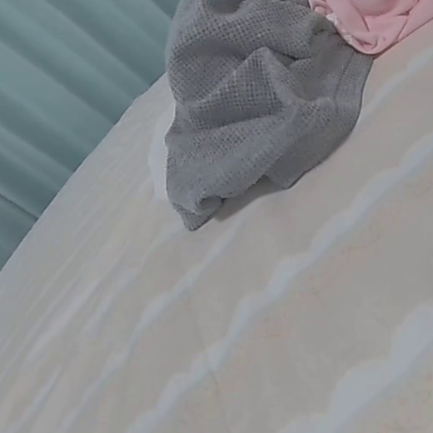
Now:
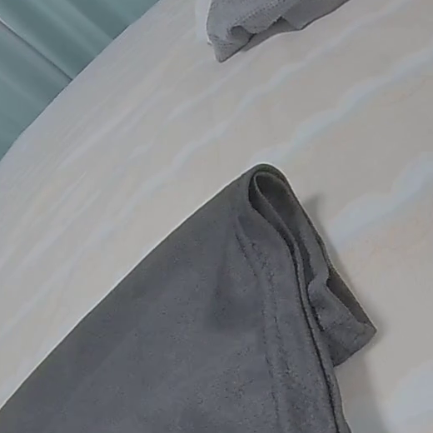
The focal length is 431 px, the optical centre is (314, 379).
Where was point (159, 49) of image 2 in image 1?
[118, 200]
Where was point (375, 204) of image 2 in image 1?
out of view
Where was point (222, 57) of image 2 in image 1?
[193, 225]
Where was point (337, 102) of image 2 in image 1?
[389, 345]
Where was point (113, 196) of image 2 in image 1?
out of view
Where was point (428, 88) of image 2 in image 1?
out of view
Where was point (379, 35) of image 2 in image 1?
[414, 210]
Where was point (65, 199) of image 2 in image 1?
[39, 409]
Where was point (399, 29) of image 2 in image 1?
out of view
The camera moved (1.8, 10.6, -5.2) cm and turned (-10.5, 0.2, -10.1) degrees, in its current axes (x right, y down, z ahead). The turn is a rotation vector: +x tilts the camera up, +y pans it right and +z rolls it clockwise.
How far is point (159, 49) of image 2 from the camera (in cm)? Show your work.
Same point in image 1: (118, 200)
Lens distortion: too large to triangulate
Depth by eye: about 48.0 cm
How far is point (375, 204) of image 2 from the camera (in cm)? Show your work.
Same point in image 1: out of view, so can't triangulate
Depth by eye: about 15.6 cm
